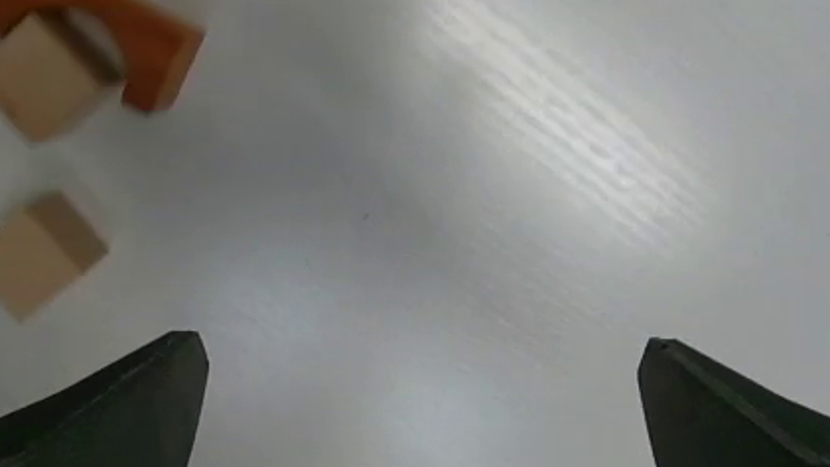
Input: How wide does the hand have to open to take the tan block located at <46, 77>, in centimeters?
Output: Around 3.6 cm.
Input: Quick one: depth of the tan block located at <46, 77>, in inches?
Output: Around 9.7 in.
